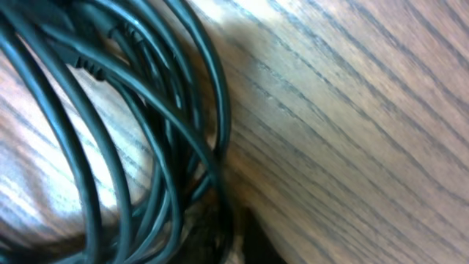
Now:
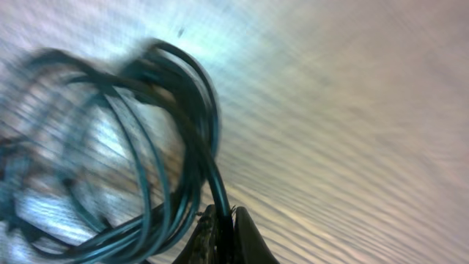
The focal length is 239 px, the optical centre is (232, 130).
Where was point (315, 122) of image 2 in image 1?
out of view
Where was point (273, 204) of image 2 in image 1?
out of view
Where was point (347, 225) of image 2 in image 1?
out of view
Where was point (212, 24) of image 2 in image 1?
out of view
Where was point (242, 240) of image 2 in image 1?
on the gripper
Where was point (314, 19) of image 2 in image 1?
out of view
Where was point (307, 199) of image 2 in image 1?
out of view
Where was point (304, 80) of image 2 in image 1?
out of view
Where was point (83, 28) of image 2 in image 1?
out of view
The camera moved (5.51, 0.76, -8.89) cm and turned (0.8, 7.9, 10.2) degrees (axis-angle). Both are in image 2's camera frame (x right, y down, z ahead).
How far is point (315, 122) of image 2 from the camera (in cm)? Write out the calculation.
In image 1: out of view, so can't triangulate
Estimated depth ≈ 21.2 cm
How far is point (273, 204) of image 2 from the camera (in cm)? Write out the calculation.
In image 1: out of view, so can't triangulate
Estimated depth ≈ 21.6 cm
